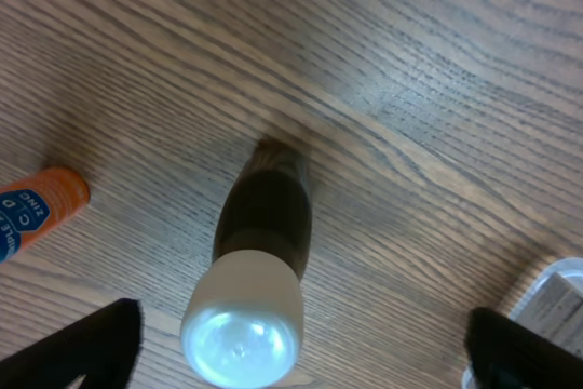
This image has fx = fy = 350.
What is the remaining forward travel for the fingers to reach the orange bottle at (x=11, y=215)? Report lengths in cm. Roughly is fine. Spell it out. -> Five centimetres.
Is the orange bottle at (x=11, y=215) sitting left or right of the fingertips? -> Left.
